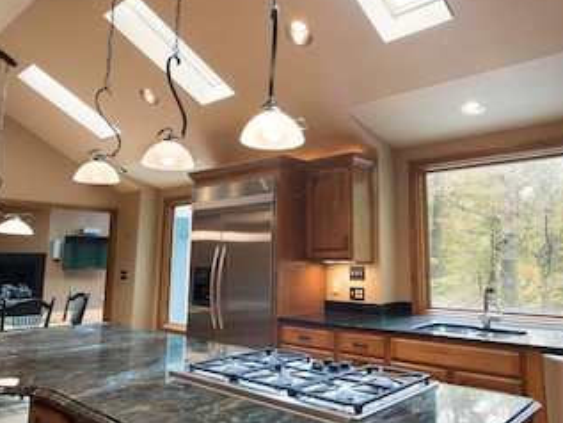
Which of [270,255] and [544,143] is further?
[270,255]

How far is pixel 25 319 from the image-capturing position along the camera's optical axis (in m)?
5.68

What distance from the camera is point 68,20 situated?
4.06 metres

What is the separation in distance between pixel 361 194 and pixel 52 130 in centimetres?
432

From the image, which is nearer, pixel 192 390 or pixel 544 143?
pixel 192 390

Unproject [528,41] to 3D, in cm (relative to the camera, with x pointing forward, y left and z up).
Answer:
(246, -140, 96)

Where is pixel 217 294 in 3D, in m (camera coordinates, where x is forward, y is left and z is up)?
(4.33, 0.53, -0.72)

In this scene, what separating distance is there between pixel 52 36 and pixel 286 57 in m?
2.36

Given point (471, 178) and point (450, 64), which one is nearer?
point (450, 64)

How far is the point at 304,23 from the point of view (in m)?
2.97

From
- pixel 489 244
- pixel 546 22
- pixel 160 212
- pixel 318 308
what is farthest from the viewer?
pixel 160 212

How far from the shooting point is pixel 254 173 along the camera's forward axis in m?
4.31

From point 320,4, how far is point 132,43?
6.15 ft

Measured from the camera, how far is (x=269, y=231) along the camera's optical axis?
13.1 ft

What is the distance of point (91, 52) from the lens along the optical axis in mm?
4352

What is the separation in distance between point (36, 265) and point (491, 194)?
875 cm

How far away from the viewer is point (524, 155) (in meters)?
3.32

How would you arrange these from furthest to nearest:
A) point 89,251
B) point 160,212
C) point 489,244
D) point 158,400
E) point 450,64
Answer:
1. point 89,251
2. point 160,212
3. point 489,244
4. point 450,64
5. point 158,400

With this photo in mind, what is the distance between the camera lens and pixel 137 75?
4305 millimetres

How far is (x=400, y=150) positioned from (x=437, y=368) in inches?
75.2

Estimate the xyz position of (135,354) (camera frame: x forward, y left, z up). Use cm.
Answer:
(239, 67, -67)

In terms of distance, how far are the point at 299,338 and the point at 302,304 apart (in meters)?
0.45

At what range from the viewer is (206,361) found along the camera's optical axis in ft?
6.78
